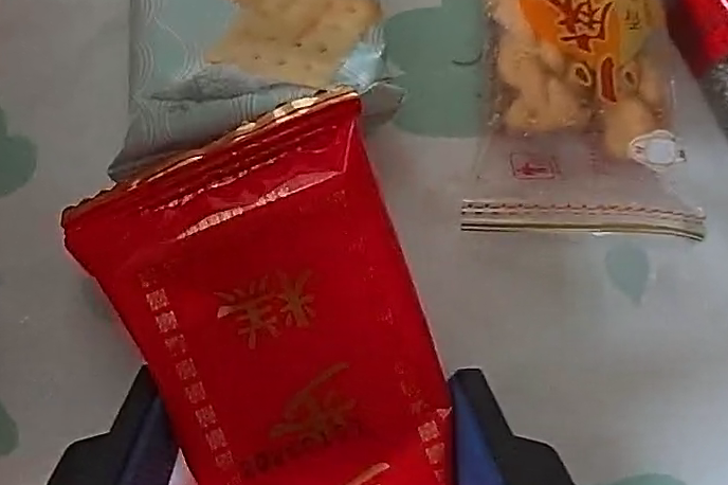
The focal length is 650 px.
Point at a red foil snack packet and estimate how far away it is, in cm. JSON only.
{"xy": [255, 275], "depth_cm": 10.8}
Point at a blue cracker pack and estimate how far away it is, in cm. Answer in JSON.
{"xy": [255, 7], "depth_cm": 12.7}
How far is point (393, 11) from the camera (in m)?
0.14
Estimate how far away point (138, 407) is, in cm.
10.1
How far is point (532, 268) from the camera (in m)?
0.13
